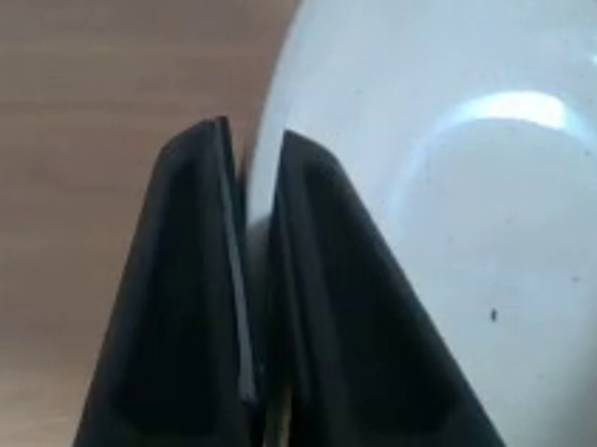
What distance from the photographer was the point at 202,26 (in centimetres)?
26.2

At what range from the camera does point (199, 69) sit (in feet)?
0.846

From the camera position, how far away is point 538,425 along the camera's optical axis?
0.565ft

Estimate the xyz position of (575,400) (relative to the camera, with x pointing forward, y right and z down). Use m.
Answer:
(0.174, 0.049, 0.032)

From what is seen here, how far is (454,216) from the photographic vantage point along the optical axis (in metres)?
0.166

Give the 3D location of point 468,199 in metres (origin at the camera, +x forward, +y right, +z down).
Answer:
(0.167, 0.029, -0.004)

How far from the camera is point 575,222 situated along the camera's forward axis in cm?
17.4

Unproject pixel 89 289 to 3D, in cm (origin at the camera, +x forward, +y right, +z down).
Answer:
(22.5, -5.2, 1.6)

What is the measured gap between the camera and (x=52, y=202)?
0.229m

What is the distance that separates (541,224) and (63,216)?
0.117m

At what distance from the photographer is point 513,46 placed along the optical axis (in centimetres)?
16.1

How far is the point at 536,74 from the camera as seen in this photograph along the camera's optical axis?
16.6 cm

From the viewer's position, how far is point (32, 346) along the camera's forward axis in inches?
8.51
